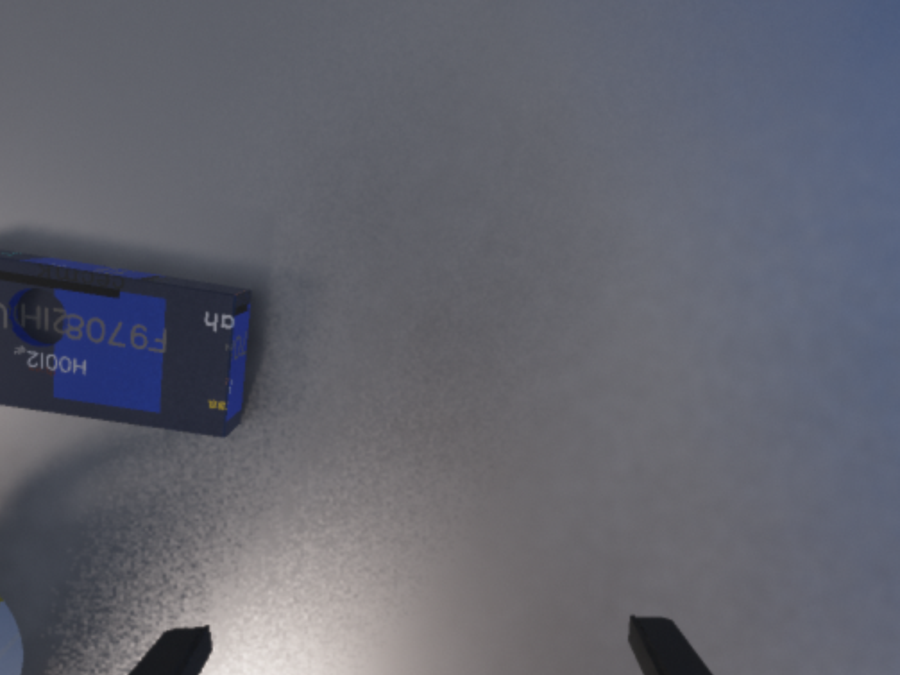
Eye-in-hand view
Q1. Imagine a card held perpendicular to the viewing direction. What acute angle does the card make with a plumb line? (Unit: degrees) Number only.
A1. 79

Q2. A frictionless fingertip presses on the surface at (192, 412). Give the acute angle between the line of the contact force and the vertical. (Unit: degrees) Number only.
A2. 0

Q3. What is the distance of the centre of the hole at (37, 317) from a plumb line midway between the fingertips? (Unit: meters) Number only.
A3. 0.11

